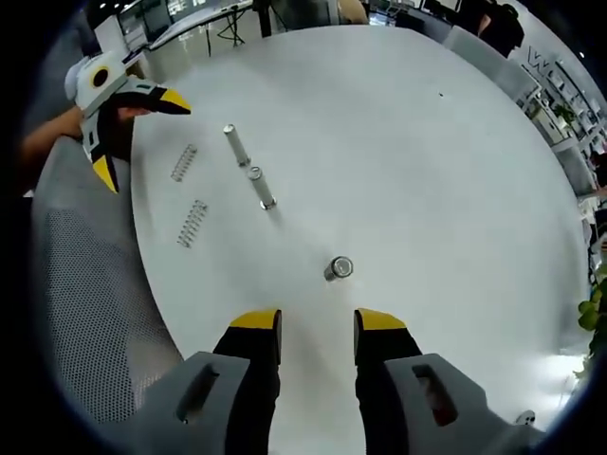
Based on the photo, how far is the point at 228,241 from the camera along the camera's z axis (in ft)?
0.621

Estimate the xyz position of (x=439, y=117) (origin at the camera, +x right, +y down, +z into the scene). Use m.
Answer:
(0.227, -0.188, 0.264)

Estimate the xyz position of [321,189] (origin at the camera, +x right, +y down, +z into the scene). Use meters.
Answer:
(0.012, -0.036, 0.209)

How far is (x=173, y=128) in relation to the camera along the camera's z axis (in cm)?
25.7

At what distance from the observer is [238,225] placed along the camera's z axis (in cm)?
19.5

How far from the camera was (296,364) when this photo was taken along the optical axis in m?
0.149

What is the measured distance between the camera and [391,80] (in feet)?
0.985

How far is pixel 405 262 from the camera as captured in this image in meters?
0.181

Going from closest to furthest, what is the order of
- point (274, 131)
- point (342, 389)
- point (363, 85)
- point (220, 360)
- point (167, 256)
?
point (220, 360) → point (342, 389) → point (167, 256) → point (274, 131) → point (363, 85)

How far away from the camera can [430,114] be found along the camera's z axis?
26.5cm

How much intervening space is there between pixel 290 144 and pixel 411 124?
0.185m

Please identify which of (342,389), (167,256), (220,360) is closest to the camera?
(220,360)

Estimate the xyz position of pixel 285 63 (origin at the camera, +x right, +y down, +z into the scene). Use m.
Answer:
(-0.052, -0.337, 0.319)

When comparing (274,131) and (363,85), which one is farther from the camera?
(363,85)

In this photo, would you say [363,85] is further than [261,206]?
Yes

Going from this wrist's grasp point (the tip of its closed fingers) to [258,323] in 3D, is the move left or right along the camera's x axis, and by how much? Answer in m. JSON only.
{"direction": "left", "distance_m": 0.029}

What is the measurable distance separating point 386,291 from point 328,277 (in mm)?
57

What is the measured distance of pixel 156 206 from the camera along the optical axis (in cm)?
20.5

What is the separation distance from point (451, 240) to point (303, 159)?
196 mm

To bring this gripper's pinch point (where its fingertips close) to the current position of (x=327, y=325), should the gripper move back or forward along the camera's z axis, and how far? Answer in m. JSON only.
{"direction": "forward", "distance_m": 0.036}

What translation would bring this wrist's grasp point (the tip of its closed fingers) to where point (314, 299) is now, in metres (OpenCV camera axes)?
(-0.001, 0.006, 0.045)

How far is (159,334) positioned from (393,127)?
40.2 centimetres

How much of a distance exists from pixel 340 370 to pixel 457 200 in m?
0.236

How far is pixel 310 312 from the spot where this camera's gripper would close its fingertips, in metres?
0.045

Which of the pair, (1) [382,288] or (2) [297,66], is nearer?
(1) [382,288]

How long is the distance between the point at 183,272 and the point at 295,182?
0.156 meters

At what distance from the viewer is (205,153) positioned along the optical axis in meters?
0.231
